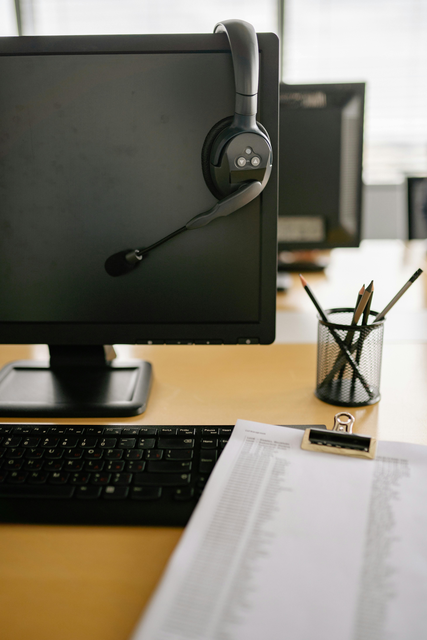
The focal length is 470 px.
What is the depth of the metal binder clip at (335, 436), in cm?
48.5
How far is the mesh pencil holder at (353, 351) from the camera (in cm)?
65.5
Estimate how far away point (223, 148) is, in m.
0.61
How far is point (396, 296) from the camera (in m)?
0.66
